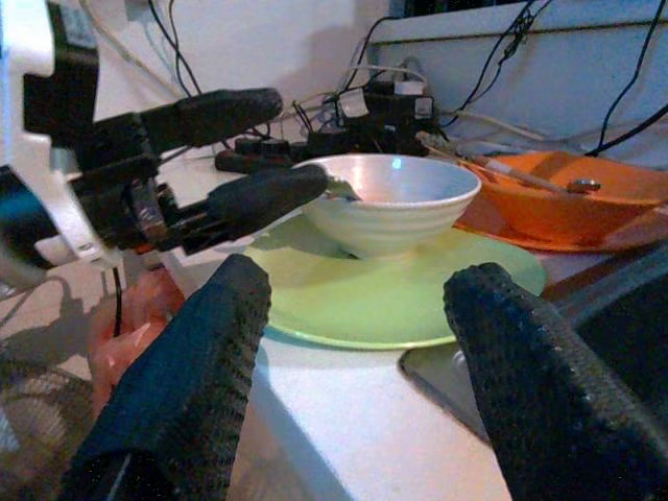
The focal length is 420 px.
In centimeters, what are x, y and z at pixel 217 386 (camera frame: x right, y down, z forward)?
(-1.9, 2.3, 6.6)

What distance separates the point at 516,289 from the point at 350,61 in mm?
867

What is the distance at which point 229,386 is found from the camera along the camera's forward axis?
0.233 ft

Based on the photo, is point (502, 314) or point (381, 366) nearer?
point (502, 314)

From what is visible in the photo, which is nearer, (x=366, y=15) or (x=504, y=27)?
(x=504, y=27)

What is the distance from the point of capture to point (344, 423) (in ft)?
0.650

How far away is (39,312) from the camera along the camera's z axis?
0.703 metres

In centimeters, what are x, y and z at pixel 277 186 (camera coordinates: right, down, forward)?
(-2.6, -2.7, 19.3)

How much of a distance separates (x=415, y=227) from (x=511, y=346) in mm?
223

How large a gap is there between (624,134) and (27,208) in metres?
0.544

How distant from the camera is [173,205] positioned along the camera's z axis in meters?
0.185

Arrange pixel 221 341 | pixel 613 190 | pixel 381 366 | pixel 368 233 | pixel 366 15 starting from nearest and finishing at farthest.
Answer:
pixel 221 341 → pixel 381 366 → pixel 368 233 → pixel 613 190 → pixel 366 15

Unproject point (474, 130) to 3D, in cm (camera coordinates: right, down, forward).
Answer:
(23.4, -18.9, 69.3)

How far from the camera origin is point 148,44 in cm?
65.0

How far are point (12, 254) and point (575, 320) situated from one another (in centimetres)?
31.9

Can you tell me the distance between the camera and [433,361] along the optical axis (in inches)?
9.08

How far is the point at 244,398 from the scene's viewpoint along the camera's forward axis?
3.19 inches

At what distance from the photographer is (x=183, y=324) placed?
7.1cm

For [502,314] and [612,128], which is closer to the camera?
[502,314]

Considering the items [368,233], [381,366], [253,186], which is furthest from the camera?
[368,233]

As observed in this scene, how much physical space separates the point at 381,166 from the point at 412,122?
13.63 inches

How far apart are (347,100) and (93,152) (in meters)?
0.600

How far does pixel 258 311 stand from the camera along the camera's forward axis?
3.64 inches
